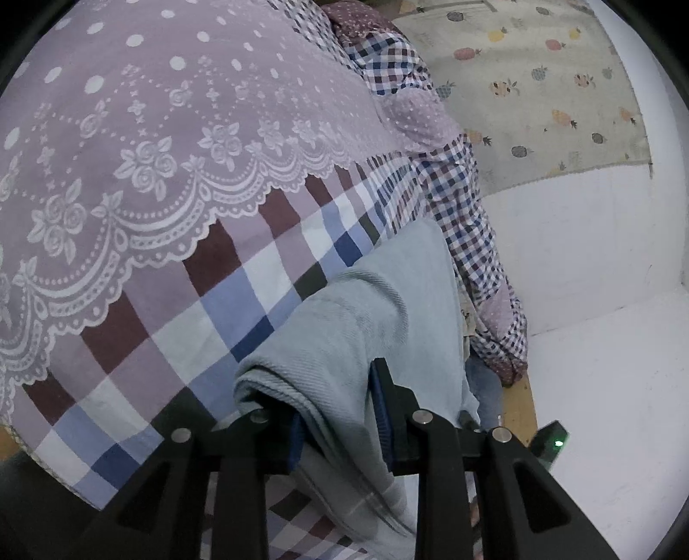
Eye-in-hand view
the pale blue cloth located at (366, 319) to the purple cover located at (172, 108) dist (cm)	13
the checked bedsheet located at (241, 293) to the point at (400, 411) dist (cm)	8
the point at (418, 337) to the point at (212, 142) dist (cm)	16
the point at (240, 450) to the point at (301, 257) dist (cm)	10
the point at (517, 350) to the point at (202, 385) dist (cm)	141
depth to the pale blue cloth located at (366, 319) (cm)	12
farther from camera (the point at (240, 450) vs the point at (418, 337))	point at (418, 337)
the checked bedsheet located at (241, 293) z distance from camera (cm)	11
